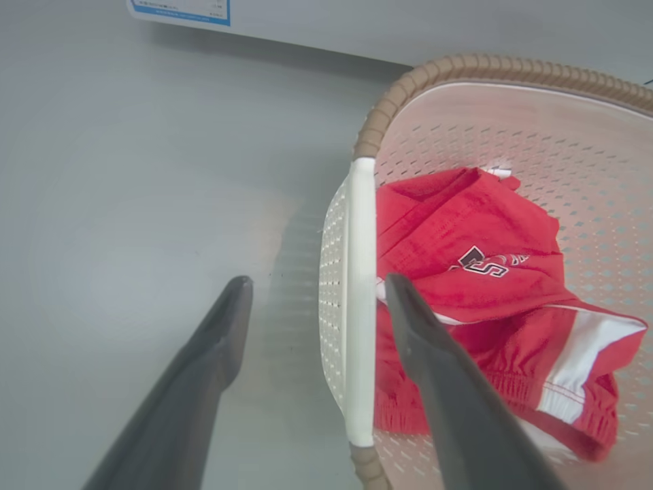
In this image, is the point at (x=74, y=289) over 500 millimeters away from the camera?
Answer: no
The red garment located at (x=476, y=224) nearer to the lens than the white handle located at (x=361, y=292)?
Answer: no
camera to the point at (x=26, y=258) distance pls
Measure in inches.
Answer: Estimated at 9.2 inches.
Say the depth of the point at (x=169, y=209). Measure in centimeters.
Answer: About 26.3 centimeters.
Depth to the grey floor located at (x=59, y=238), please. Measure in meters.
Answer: Depth: 0.241 meters.
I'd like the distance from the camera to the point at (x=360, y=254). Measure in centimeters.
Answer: Approximately 12.1 centimeters.
